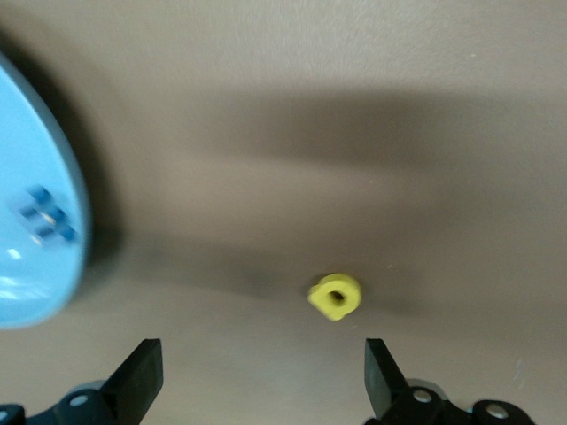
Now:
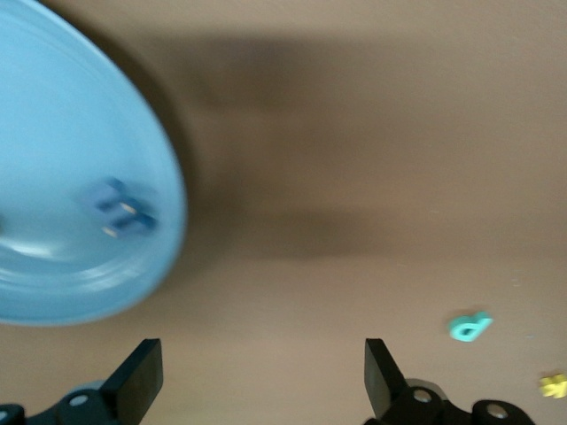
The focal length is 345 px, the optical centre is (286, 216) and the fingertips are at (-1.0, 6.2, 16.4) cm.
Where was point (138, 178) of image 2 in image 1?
[64, 190]
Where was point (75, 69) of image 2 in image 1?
out of view
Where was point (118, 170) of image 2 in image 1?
[47, 181]
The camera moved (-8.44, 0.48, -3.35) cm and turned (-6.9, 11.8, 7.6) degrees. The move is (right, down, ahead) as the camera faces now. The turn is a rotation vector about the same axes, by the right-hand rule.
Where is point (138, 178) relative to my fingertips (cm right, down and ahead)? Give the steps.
Match in image 1: (64, 190)
Lens distortion: small
With the camera's turn undone = (64, 190) rotated by (6.9, -11.8, -7.6) degrees = (-63, 180)
Shift in x = -63 − 138 = -201 px
Pixels from centre = -63 − 286 = -349 px
Depth = (focal length × move right − pixels from centre × move ahead) ÷ shift = (345 × (-8.44) − (-349) × (-3.35)) ÷ (-201) = (-2911.8 − 1169.15) ÷ (-201) = -4080.95 ÷ (-201) = 20.3 cm
Right of the camera = (x − centre x) × depth ÷ focal length = (138 − 286) × 20.3 ÷ 345 = -8.7 cm
Down from the camera = (y − centre y) × depth ÷ focal length = (178 − 216) × 20.3 ÷ 345 = -2.2 cm
Offset = (right, down, depth) − fingertips = (-8.7, -2.2, 20.3) − (-1.0, 6.2, 16.4) = (-7.7, -8.4, 3.9) cm
Between the fingers? no
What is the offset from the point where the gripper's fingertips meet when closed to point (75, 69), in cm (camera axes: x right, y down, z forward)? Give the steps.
Match in image 1: out of view, so can't triangulate
Depth ≈ 16.5 cm
Right of the camera = (x − centre x) × depth ÷ focal length = (75 − 286) × 16.5 ÷ 345 = -10.1 cm
Down from the camera = (y − centre y) × depth ÷ focal length = (69 − 216) × 16.5 ÷ 345 = -7.0 cm
Offset = (right, down, depth) − fingertips = (-10.1, -7.0, 16.5) − (-1.0, 6.2, 16.4) = (-9.1, -13.2, 0.1) cm
Between the fingers? no
